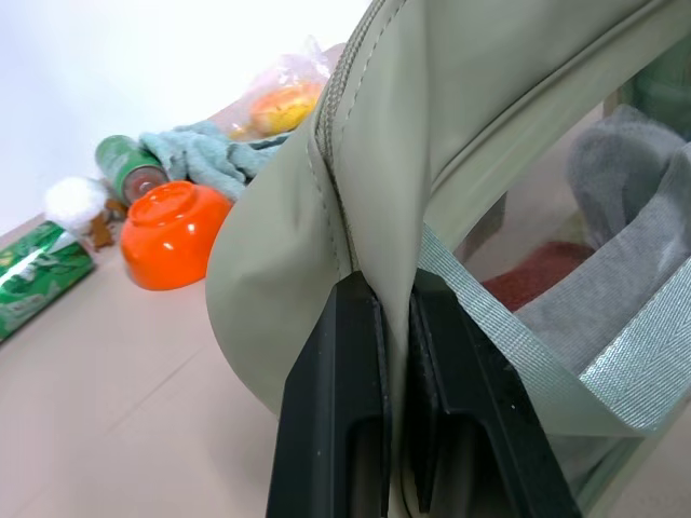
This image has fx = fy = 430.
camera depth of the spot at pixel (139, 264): 336 millimetres
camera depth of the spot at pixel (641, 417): 95 millimetres
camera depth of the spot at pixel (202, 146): 443 millimetres
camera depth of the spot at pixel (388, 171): 79 millimetres
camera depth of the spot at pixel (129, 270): 376 millimetres
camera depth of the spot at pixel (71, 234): 365 millimetres
